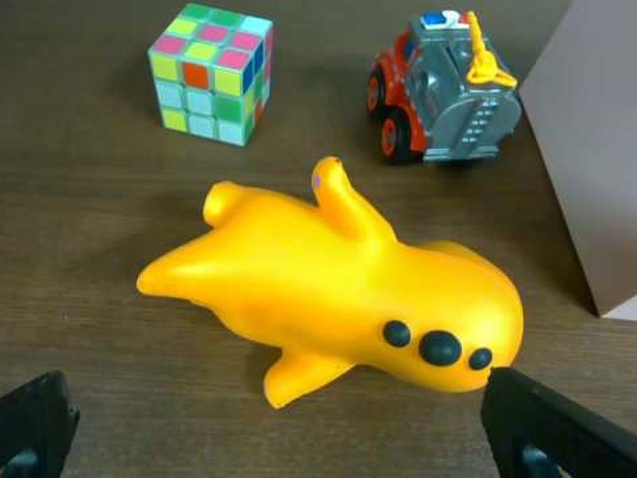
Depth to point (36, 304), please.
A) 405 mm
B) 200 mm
B)
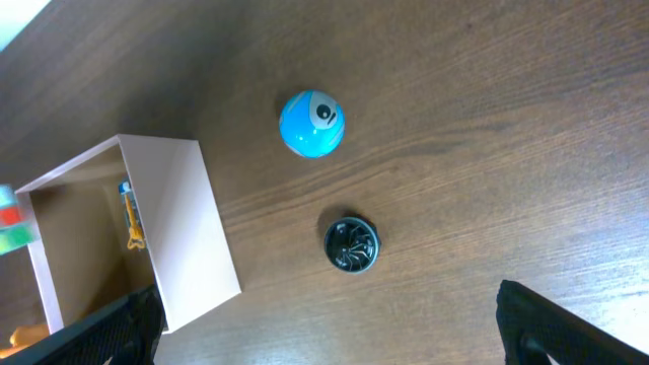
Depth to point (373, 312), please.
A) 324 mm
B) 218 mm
A)
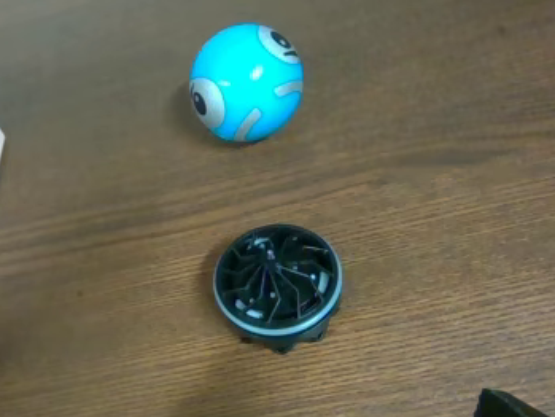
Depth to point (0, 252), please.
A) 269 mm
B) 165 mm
A)
